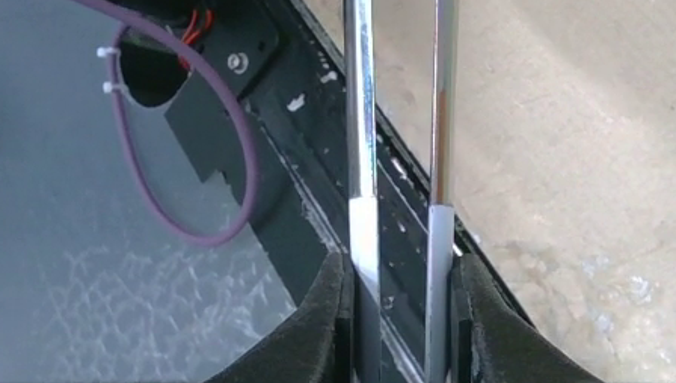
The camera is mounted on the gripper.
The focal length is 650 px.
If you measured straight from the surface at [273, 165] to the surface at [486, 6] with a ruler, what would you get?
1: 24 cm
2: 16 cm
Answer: 2
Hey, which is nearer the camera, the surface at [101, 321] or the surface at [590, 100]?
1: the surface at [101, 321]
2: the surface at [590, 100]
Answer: 2
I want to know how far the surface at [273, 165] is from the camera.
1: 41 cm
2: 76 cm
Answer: 1
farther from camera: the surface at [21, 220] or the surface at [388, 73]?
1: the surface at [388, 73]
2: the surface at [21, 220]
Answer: 2
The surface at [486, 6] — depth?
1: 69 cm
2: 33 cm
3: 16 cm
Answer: 2
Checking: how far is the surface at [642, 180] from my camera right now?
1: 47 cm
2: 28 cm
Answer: 2
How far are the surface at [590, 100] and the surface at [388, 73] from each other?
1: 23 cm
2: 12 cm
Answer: 2
